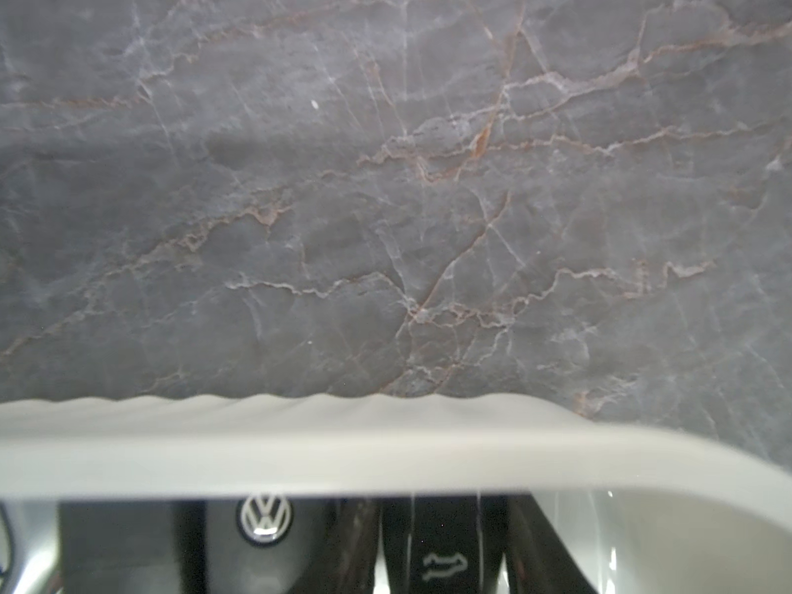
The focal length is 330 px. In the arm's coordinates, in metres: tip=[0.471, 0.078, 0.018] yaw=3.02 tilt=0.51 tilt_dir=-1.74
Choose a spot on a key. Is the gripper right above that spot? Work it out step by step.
Key: at (441, 559)
Where the gripper would land: (443, 485)
Error right in the picture ≈ -0.001 m
Error up in the picture ≈ -0.007 m
Picture right, in the arm's axes = (cos(yaw), sin(yaw)) = (cos(3.02), sin(3.02)) = (-0.993, 0.121)
Picture up, in the arm's axes = (-sin(yaw), cos(yaw)) = (-0.121, -0.993)
Move = error right * picture right + error up * picture up = -0.001 * (-0.993, 0.121) + (-0.007) * (-0.121, -0.993) = (0.002, 0.007) m
Goal = tip + move = (0.471, 0.078) + (0.002, 0.007) = (0.473, 0.085) m
Length of the move = sqrt(0.002^2 + 0.007^2) = 0.007 m
Lined up (within 0.02 m)? 0.007 < 0.02, so yes
